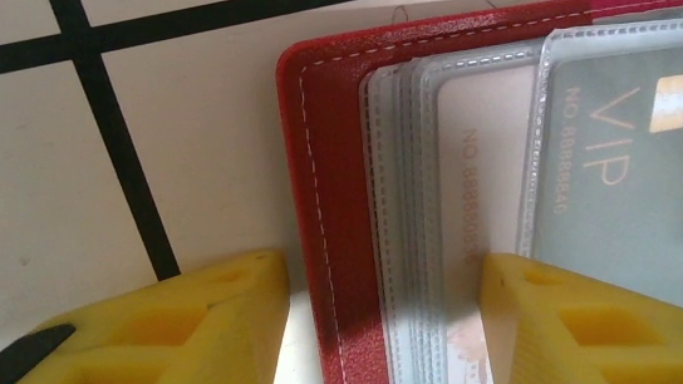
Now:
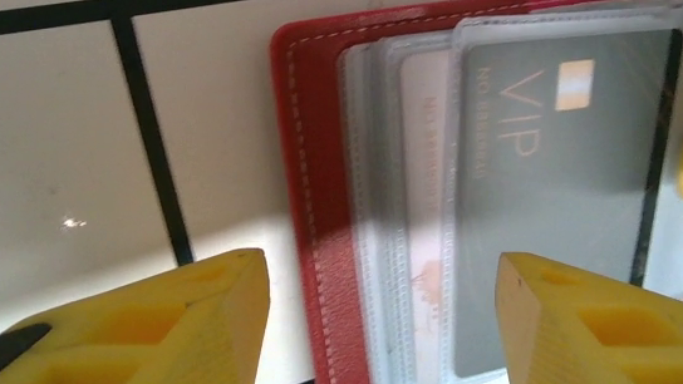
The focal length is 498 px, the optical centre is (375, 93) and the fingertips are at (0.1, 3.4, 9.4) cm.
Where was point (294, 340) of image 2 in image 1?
out of view
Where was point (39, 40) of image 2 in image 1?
out of view
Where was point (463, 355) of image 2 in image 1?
out of view
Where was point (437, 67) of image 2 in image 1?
[482, 92]
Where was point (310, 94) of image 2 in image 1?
[327, 128]
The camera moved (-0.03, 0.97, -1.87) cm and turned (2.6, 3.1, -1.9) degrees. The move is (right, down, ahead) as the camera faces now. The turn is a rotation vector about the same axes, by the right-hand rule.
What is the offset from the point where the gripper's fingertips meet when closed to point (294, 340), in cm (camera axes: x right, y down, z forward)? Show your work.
Same point in image 1: out of view, so can't triangulate
Depth ~ 12.0 cm
Right of the camera = (x - centre x) * depth / focal length = (294 - 375) * 12.0 / 498 = -2.0 cm
Down from the camera = (y - centre y) * depth / focal length = (340 - 93) * 12.0 / 498 = 6.0 cm
From the fingertips = (right, down, depth) - fingertips = (-2.0, 6.0, 12.0) - (0.1, 3.4, 9.4) = (-2.1, 2.6, 2.6) cm
Between the fingers? no
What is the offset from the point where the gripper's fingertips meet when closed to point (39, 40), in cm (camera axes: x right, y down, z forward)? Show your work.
Same point in image 1: out of view, so can't triangulate
Depth ~ 8.5 cm
Right of the camera = (x - centre x) * depth / focal length = (39 - 375) * 8.5 / 498 = -5.7 cm
Down from the camera = (y - centre y) * depth / focal length = (40 - 93) * 8.5 / 498 = -0.9 cm
From the fingertips = (right, down, depth) - fingertips = (-5.7, -0.9, 8.5) - (0.1, 3.4, 9.4) = (-5.8, -4.3, -0.9) cm
Between the fingers? no
